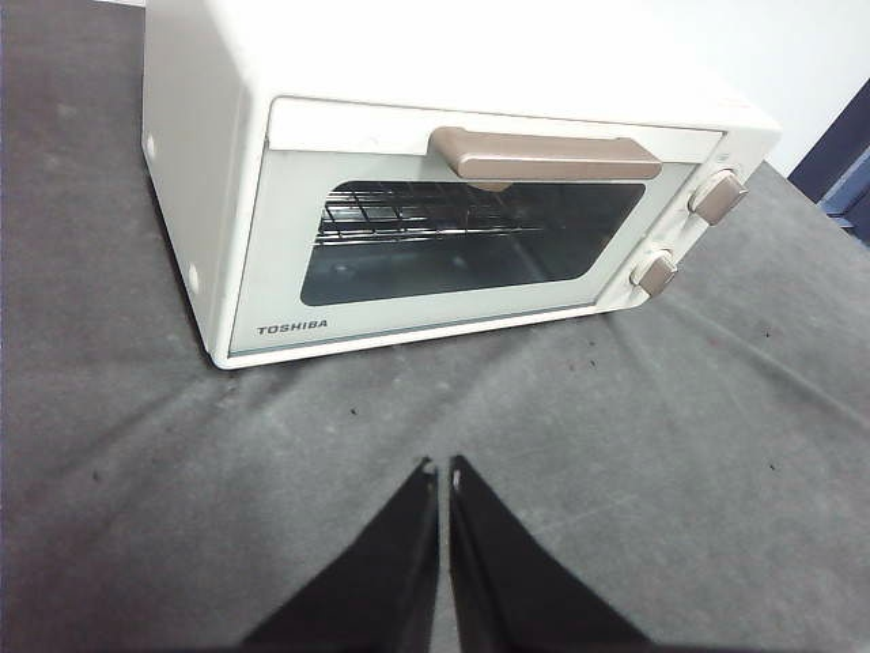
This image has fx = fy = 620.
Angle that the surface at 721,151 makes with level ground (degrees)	89°
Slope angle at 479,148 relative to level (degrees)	3°
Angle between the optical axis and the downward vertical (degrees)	47°
